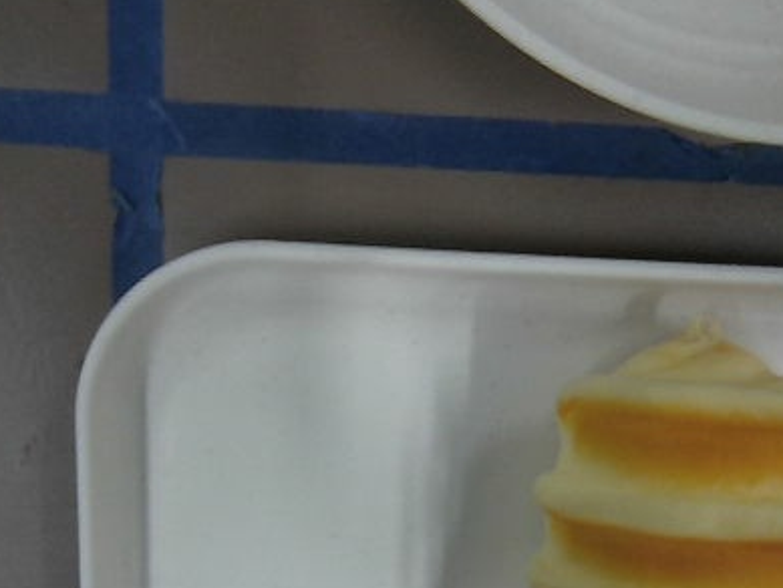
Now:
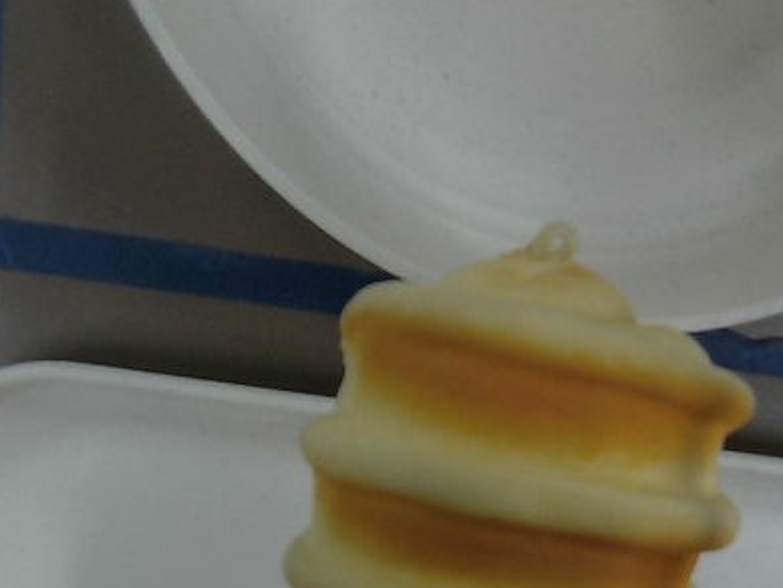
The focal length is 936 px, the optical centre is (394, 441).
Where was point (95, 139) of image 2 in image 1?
[263, 7]
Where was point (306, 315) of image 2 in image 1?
[489, 175]
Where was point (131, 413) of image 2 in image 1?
[317, 299]
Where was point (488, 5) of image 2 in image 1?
out of view
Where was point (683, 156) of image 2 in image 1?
out of view
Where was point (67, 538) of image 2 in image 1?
[258, 439]
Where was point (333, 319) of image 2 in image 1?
[515, 177]
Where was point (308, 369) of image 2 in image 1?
[496, 237]
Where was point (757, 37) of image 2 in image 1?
out of view
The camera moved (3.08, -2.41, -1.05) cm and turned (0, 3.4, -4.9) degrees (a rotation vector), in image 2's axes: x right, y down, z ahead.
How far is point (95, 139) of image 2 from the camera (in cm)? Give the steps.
Match in image 1: (263, 7)
Lens distortion: small
Without the rotation = (263, 7) rotated by (0, -3.4, 4.9) degrees = (244, -9)
Shift in x = 244 - 95 = 149 px
Pixels from centre = 244 - 394 = -150 px
Depth = (focal length × move right - pixels from centre × move ahead) / shift = (936 × 3.08 - (-150) × (-1.05)) / 149 = (2882.88 - 157.5) / 149 = 2725.38 / 149 = 18.3 cm
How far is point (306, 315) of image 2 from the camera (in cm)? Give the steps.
Match in image 1: (489, 175)
Lens distortion: small
Without the rotation = (489, 175) rotated by (0, -3.4, 4.9) degrees = (455, 183)
Shift in x = 455 - 306 = 149 px
Pixels from centre = 455 - 394 = 61 px
Depth = (focal length × move right - pixels from centre × move ahead) / shift = (936 × 3.08 - 61 × (-1.05)) / 149 = (2882.88 - (-64.05)) / 149 = 2946.93 / 149 = 19.8 cm
